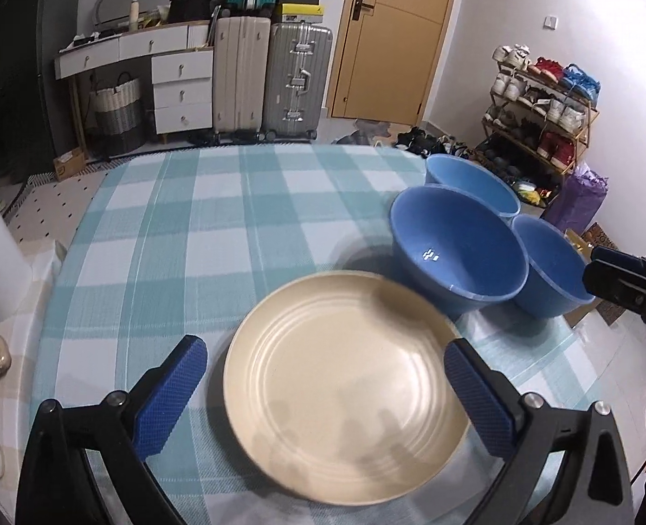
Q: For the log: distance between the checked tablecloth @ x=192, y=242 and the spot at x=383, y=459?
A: 36.7 centimetres
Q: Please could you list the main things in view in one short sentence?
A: I can see a plate, bowls, a checked tablecloth, suitcases, a white desk, a door, a shoe rack and gripper fingers.
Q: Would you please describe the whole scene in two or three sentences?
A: A table with a blue-green and white checked cloth holds a large beige plate and three blue bowls, with two dark gripper fingers reaching in from the bottom. Behind it are two upright suitcases, a white desk with drawers and a closed wooden door. A rack full of shoes stands against the wall on the right.
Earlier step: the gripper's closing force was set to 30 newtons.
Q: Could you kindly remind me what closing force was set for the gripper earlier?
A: 30 newtons
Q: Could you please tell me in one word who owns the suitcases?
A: Unknown
